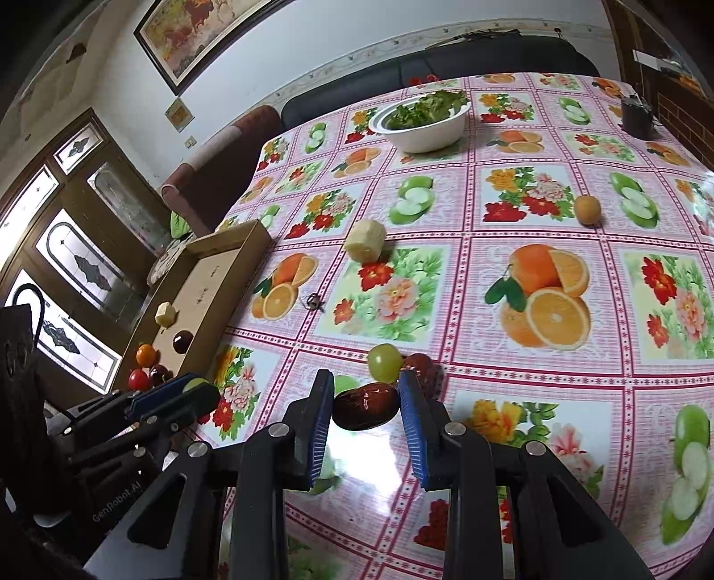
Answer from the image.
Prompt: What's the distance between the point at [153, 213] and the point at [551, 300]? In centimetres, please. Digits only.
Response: 368.8

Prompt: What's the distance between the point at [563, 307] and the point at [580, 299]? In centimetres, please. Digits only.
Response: 1.6

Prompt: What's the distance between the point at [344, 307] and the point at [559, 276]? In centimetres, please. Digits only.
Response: 17.2

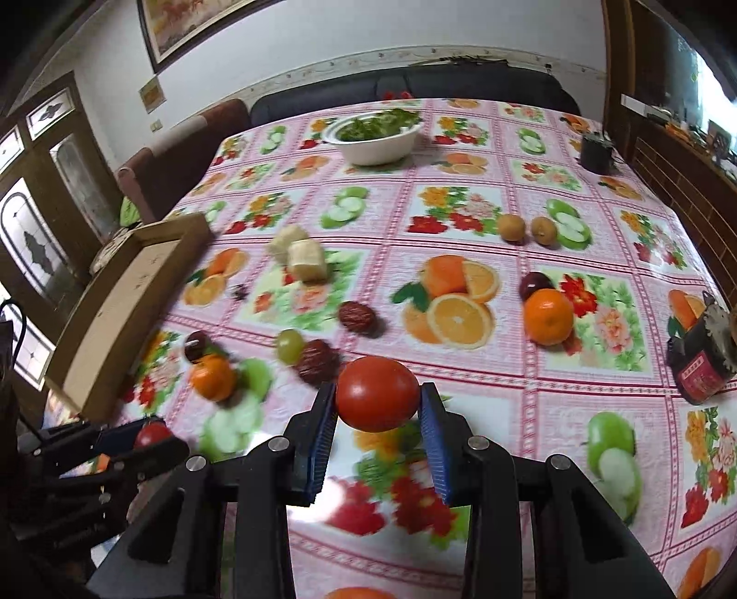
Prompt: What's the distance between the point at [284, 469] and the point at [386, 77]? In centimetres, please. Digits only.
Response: 160.9

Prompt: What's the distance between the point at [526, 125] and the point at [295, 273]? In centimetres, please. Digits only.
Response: 48.5

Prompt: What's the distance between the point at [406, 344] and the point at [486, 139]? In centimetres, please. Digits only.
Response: 39.8

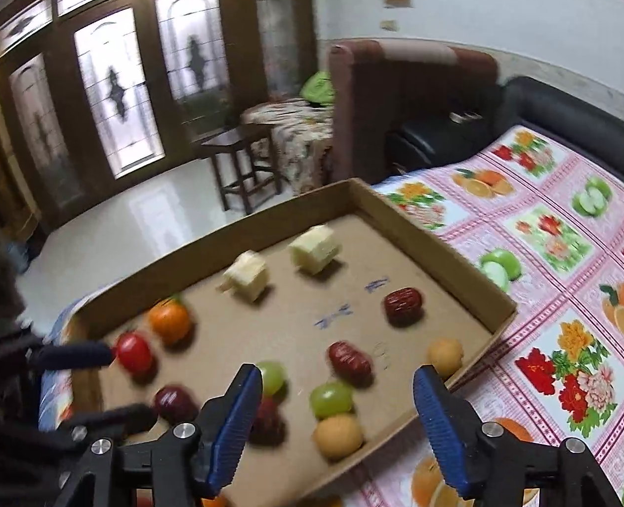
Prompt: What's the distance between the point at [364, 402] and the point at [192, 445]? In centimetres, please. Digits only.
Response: 13.3

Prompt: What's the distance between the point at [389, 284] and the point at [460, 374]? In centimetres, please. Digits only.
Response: 10.8

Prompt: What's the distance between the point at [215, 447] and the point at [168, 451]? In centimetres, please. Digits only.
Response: 1.3

